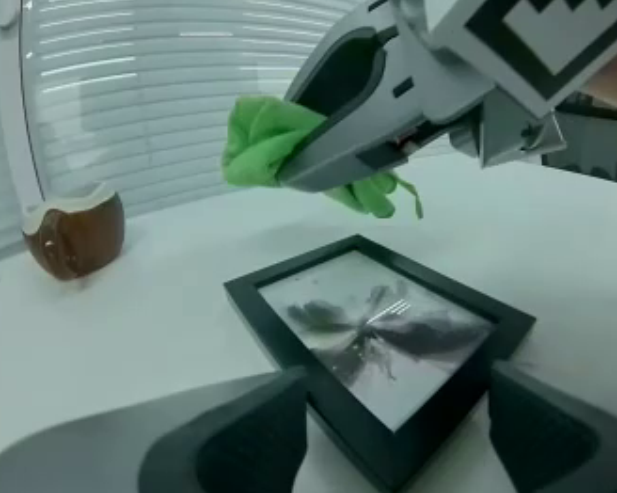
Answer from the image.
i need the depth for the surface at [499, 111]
0.094 m.
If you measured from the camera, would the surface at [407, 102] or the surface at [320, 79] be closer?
The surface at [407, 102].
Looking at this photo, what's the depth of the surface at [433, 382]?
0.108 m.
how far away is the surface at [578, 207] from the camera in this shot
0.267 m.
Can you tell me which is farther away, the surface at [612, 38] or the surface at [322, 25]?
The surface at [322, 25].
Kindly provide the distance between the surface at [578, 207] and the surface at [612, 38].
0.335 m.
